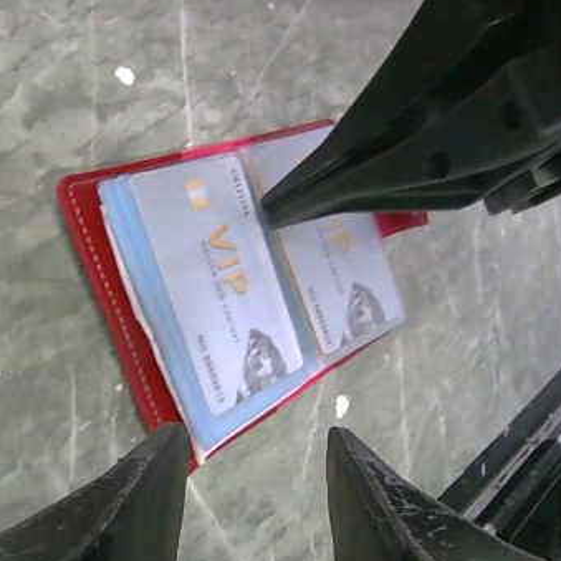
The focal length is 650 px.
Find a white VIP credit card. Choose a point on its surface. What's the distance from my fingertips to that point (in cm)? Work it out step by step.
Where the fingertips would meet: at (266, 443), depth ~ 14.9 cm
White VIP credit card: at (194, 204), depth ~ 23.1 cm
Ahead = object depth - fingertip depth = 23.1 - 14.9 = 8.2 cm
Right of the fingertips ~ -2.5 cm
Down from the fingertips ~ -7.5 cm
Straight-line distance = sqrt(ahead**2 + right**2 + down**2) = sqrt(8.2**2 + (-2.5)**2 + (-7.5)**2) = 11.4 cm
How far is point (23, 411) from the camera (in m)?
0.190
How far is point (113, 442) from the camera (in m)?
0.209
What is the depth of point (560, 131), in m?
0.154
